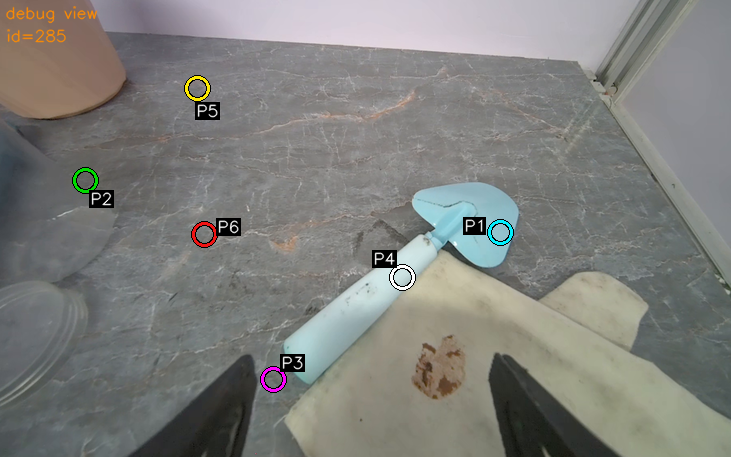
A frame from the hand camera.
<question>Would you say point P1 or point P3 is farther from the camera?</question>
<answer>point P1</answer>
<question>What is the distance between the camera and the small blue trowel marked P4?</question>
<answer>16.4 centimeters</answer>
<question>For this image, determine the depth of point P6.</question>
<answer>21.1 centimeters</answer>
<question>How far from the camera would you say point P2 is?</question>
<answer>24.7 centimeters</answer>
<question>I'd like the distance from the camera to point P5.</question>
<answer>32.4 centimeters</answer>
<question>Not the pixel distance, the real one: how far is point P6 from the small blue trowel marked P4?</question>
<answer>15.5 centimeters</answer>
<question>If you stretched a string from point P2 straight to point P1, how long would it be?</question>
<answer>34.9 centimeters</answer>
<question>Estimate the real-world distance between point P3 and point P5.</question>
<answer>32.4 centimeters</answer>
